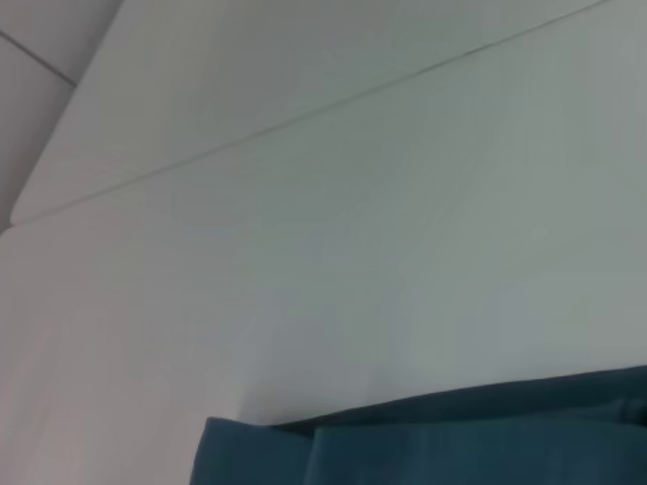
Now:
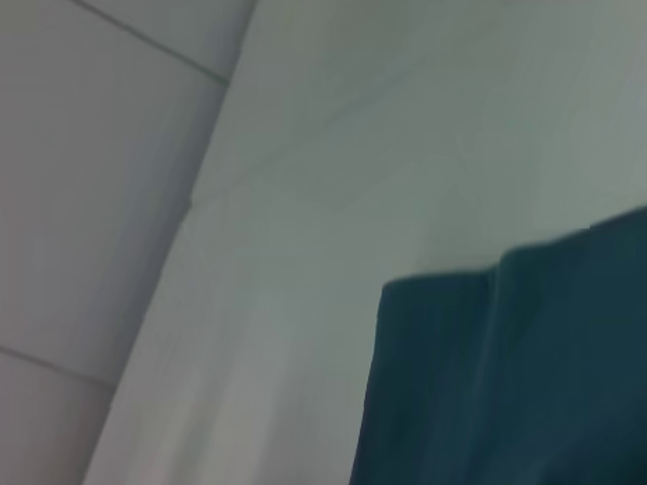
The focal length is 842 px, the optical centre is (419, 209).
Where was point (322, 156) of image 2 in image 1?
[175, 204]
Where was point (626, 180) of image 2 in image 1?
[543, 329]
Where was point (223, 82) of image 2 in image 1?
[71, 84]
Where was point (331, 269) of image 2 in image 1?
[167, 349]
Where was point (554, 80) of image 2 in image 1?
[463, 182]
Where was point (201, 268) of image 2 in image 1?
[9, 306]
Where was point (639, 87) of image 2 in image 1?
[565, 216]
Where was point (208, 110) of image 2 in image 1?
[46, 115]
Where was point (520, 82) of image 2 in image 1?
[423, 175]
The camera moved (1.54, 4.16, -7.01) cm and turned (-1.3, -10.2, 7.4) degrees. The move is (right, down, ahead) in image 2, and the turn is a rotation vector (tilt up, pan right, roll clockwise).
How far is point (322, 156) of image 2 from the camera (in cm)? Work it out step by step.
Same point in image 1: (175, 204)
Lens distortion: small
With the camera's turn undone = (175, 204) rotated by (1.3, 10.2, -7.4) degrees = (331, 206)
Disparity in y = 206 - 156 = 50 px
Pixels from centre = 206 - 209 = -3 px
Depth = (focal length · move down - pixels from centre · move ahead) / disparity = (842 · 4.16 - (-3) · (-7.01)) / 50 = (3502.72 - 21.03) / 50 = 3481.69 / 50 = 69.6 cm
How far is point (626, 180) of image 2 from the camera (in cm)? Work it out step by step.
Same point in image 1: (543, 329)
Lens distortion: small
With the camera's turn undone = (543, 329) rotated by (1.3, 10.2, -7.4) degrees = (715, 287)
Disparity in y = 287 - 180 = 107 px
Pixels from centre = 287 - 209 = 78 px
Depth = (focal length · move down - pixels from centre · move ahead) / disparity = (842 · 4.16 - 78 · (-7.01)) / 107 = (3502.72 - (-546.78)) / 107 = 4049.5 / 107 = 37.8 cm
